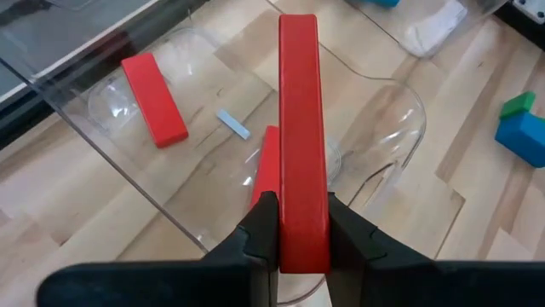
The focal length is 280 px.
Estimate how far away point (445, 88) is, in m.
0.335
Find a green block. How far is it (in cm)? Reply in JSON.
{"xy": [519, 105], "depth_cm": 31.5}
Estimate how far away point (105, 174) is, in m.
0.238
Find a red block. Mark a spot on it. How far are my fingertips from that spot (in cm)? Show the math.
Where the fingertips would meet: pixel (300, 204), depth ≈ 11.0 cm
Red block: pixel (167, 128), depth ≈ 24.1 cm
Ahead = object depth − fingertip depth = 24.1 − 11.0 = 13.1 cm
Right of the fingertips ≈ -10.4 cm
Down from the fingertips ≈ -4.3 cm
Straight-line distance = √(ahead² + right² + down²) = √(13.1² + (-10.4)² + (-4.3)²) = 17.3 cm
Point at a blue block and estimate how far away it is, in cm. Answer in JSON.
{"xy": [521, 128], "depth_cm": 30.2}
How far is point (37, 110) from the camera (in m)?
0.235
